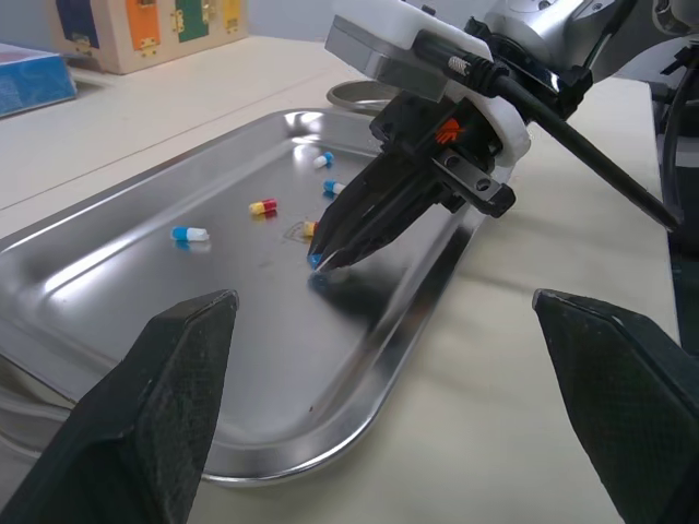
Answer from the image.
The depth of the spot at pixel (43, 332) is 195mm.
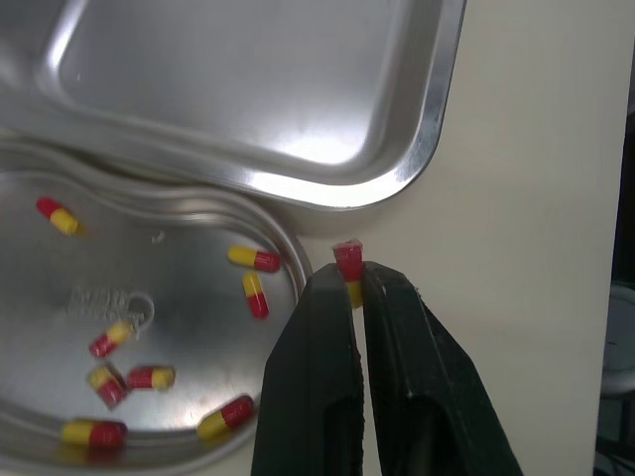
The depth of the spot at pixel (349, 91) is 196mm.
